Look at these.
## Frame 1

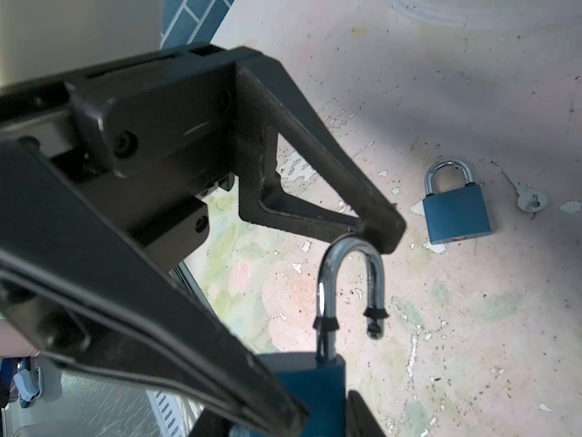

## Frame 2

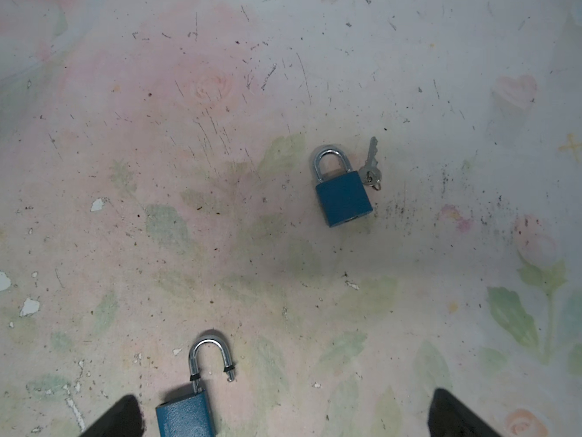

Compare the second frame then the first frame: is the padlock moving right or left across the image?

right

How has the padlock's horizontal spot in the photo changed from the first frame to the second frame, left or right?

left

